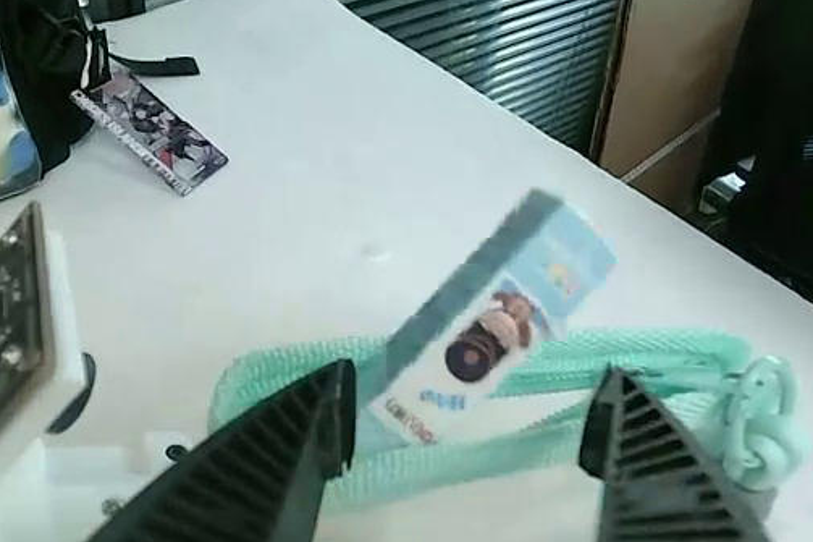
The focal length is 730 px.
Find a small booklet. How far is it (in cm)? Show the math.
Location: (122, 105)
Edge pixels: (100, 86), (205, 177)
Size in pixels = √((205 − 100)² + (177 − 86)²) = 139 px
Physical size ≈ 9.6 cm
Distance from the camera = focal length × physical size / size in pixels = 730 × 9.6 / 139 = 50.4 cm
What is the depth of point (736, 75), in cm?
139.7
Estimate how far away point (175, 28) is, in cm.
65.1
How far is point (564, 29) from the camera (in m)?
1.157
